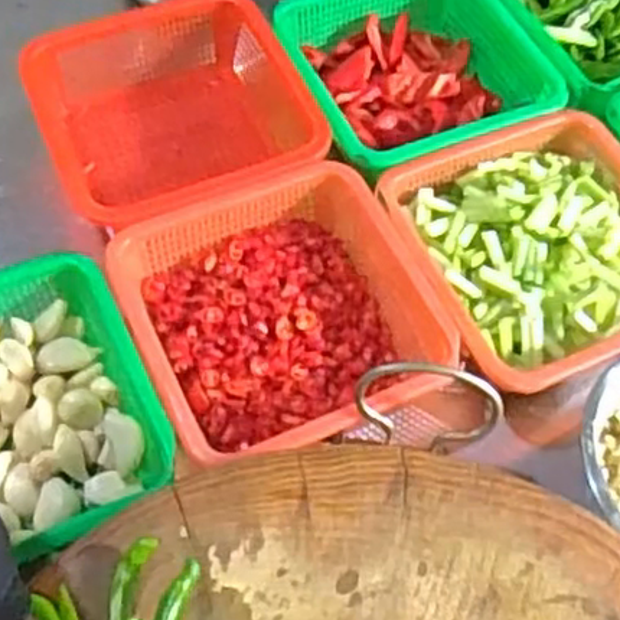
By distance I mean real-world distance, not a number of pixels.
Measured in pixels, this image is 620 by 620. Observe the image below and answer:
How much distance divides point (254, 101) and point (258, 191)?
12.8cm

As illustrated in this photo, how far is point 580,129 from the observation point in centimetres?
64.7

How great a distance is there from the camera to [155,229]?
581 millimetres

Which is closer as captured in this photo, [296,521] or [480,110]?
[296,521]

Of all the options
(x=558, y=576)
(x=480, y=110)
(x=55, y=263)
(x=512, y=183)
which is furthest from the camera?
(x=480, y=110)

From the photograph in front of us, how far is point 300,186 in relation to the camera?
607 millimetres

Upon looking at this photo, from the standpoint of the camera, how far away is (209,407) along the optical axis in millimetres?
569

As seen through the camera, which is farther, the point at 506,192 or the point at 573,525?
the point at 506,192

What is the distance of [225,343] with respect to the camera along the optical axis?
22.92 inches

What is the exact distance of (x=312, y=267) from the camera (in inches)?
23.96

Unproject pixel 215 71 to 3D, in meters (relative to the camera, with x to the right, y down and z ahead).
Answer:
(-0.071, -0.180, 0.703)

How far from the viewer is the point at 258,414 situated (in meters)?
0.569

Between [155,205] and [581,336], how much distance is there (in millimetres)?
275

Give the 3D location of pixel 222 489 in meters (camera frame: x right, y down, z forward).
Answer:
(-0.044, 0.090, 0.479)

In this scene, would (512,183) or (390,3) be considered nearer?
(512,183)

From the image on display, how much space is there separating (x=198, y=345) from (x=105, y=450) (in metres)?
0.084

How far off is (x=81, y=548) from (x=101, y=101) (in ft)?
1.175

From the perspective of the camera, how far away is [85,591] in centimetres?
44.6

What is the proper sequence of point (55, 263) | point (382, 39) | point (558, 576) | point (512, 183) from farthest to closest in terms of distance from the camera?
point (382, 39) > point (512, 183) > point (55, 263) > point (558, 576)

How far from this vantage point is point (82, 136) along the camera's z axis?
682 mm

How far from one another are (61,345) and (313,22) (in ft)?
1.036

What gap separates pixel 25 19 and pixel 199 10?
6.22 inches

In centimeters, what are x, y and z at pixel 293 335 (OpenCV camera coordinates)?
(-1.0, 1.5, 58.7)
